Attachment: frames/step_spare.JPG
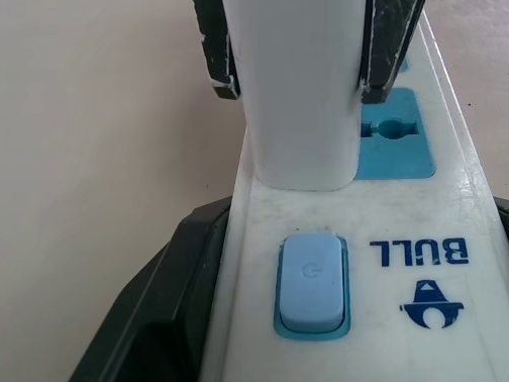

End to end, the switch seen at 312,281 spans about 1.9 centimeters.
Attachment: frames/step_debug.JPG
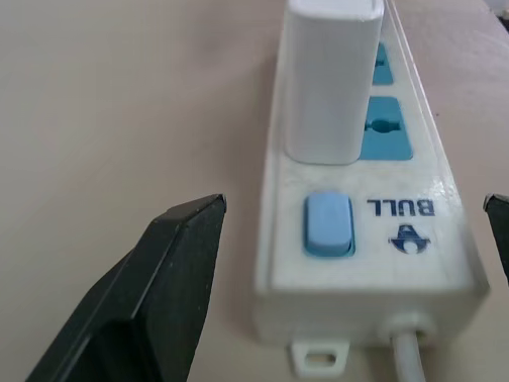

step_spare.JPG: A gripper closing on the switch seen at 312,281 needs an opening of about 1.2 centimeters.
